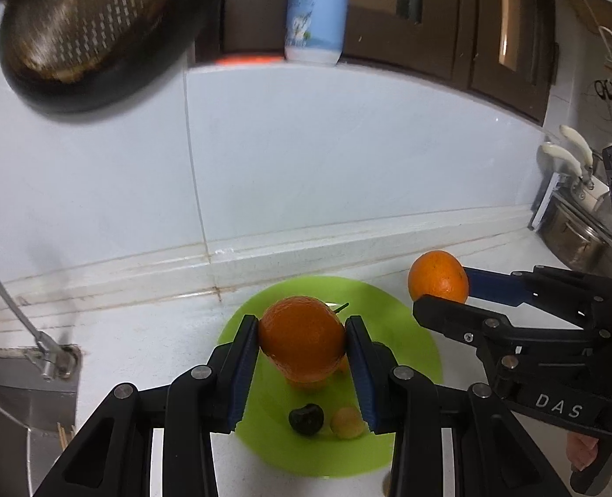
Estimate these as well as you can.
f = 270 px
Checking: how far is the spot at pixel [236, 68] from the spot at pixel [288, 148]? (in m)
0.096 meters.
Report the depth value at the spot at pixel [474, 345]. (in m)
0.097 meters.
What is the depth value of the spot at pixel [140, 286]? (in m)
0.275 meters.
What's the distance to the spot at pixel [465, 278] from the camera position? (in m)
0.140 meters.
